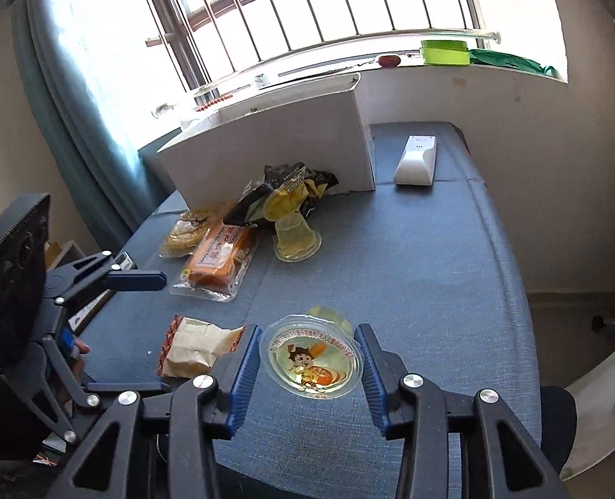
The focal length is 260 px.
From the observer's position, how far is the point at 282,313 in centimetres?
20.3

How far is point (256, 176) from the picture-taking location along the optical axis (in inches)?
12.43

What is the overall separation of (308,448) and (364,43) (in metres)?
1.101

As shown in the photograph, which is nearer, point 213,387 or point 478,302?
point 213,387

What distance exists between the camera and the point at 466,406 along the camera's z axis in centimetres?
6.1

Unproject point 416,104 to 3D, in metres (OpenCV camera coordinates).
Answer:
(0.213, -0.290, 0.430)

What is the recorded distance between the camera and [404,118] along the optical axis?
45.9 centimetres

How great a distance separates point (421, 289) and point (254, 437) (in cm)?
15.6

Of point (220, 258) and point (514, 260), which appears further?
point (220, 258)

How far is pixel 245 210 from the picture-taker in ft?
0.853

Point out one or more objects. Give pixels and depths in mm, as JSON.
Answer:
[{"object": "printed-lid jelly cup", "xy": [311, 361], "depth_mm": 108}, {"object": "white box", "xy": [276, 148], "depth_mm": 283}, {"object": "beige snack", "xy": [195, 346], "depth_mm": 175}, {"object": "orange bar", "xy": [218, 256], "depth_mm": 259}, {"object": "counter", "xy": [417, 277], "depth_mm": 190}]

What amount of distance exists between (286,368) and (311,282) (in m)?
0.112

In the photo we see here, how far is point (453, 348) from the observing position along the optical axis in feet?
0.460

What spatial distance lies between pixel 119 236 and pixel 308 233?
32.42 inches

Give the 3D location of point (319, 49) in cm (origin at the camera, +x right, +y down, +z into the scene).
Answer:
(4.3, -71.7, 73.7)

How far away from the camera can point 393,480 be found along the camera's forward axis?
9.3 centimetres

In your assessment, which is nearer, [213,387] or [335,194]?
[213,387]

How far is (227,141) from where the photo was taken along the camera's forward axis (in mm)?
288
